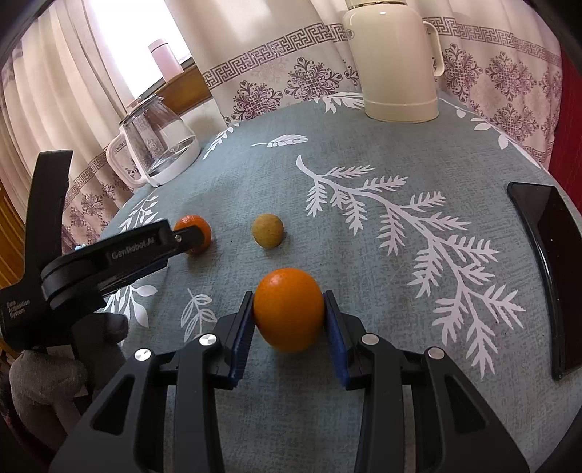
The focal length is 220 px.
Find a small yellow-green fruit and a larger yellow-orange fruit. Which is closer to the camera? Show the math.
Small yellow-green fruit: pixel (267, 225), depth ~ 17.2 cm
Larger yellow-orange fruit: pixel (287, 304), depth ~ 9.8 cm
Compare the depths: 9.8 < 17.2
Answer: larger yellow-orange fruit
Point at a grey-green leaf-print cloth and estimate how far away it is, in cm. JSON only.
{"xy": [401, 217], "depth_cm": 15.3}
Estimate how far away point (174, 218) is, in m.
0.282
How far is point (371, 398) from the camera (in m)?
0.049
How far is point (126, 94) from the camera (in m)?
0.451
